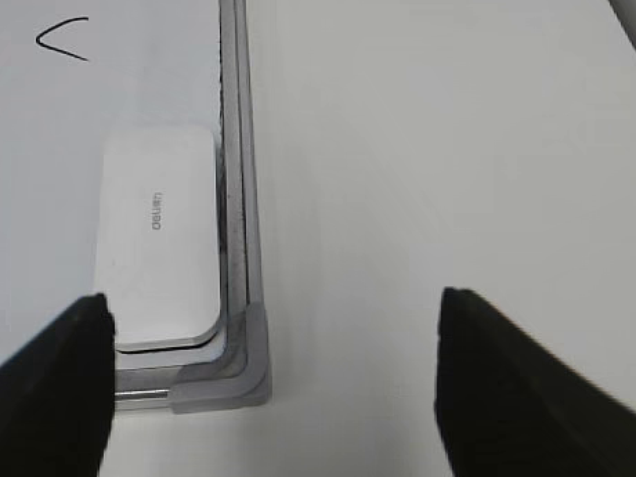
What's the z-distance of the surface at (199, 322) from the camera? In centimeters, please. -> 32.2
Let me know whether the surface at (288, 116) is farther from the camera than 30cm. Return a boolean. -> True
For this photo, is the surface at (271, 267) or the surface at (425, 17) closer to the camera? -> surface at (271, 267)
